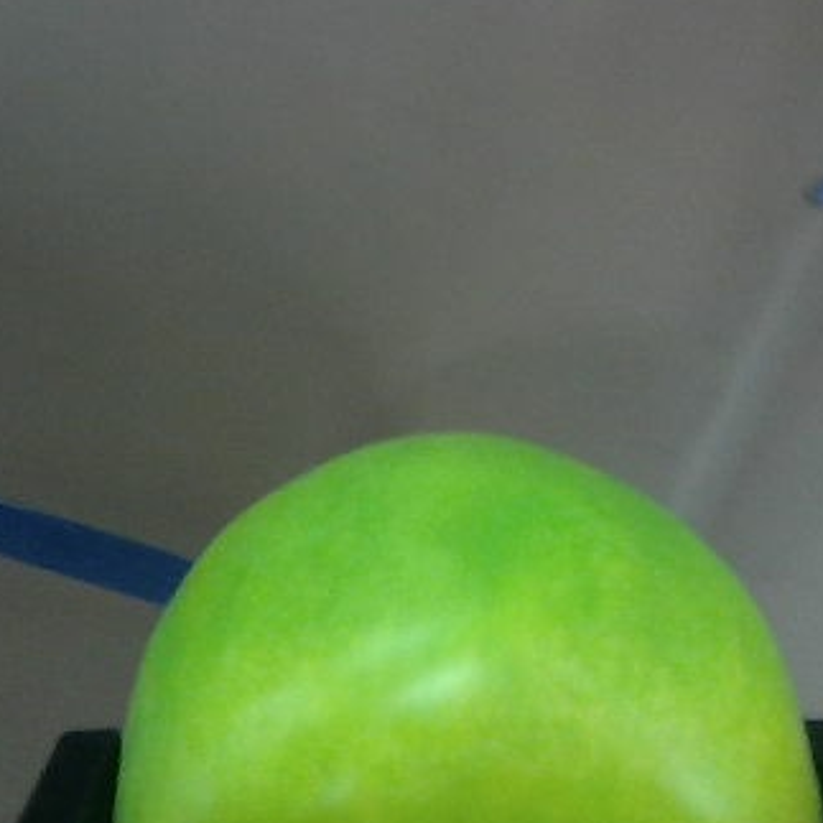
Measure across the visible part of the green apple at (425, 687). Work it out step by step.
Physical size ~ 8.4 cm
Edge pixels: (136, 687), (791, 687)
Size in the image = 791 - 136 = 655 px
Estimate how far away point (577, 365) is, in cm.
20.1
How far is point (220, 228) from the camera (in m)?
0.193
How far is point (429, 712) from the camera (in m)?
0.130
